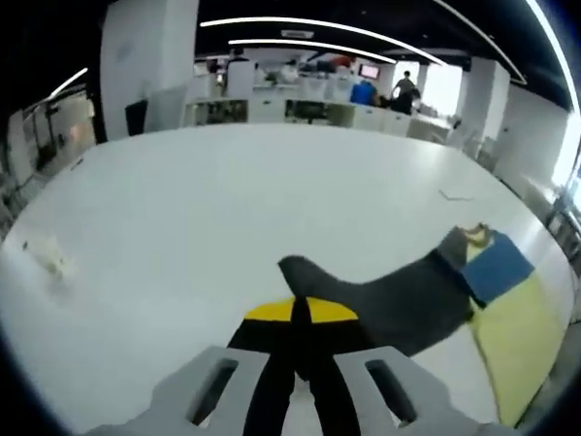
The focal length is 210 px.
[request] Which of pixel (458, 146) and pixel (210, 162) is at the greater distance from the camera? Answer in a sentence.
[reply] Of pixel (458, 146) and pixel (210, 162), the one with the larger depth is pixel (458, 146).
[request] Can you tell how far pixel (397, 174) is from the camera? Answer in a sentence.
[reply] Relative to the camera, pixel (397, 174) sits at a depth of 21.1 in.
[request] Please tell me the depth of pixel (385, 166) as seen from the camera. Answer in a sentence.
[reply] The distance between the lens and pixel (385, 166) is 22.5 in.
